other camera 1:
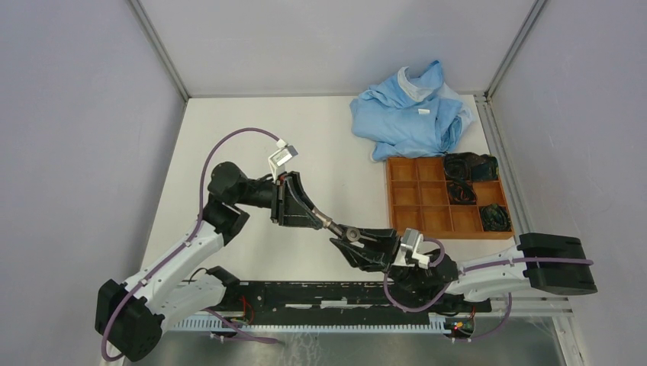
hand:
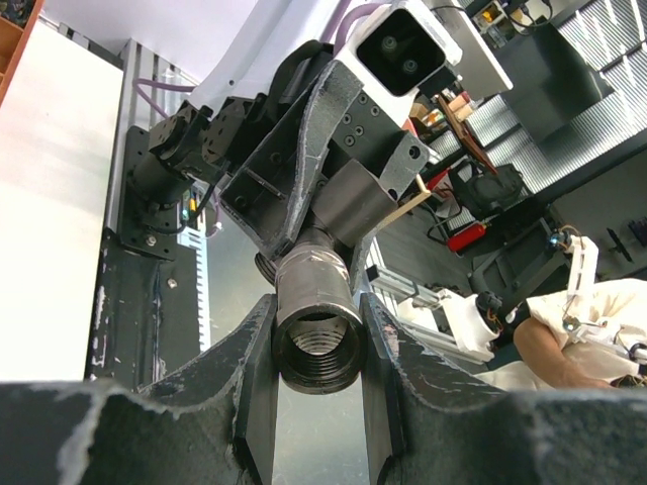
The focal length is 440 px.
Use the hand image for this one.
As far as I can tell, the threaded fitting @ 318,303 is 4.5 inches from the camera.
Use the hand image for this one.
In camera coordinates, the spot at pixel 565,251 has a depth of 33.5 inches.
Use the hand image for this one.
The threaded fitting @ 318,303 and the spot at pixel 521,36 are 193.7 inches apart.
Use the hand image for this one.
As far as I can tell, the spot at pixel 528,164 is 161.0 inches from the camera.
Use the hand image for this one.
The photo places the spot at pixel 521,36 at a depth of 164.6 inches.
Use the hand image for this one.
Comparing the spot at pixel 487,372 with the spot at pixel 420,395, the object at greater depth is the spot at pixel 487,372.
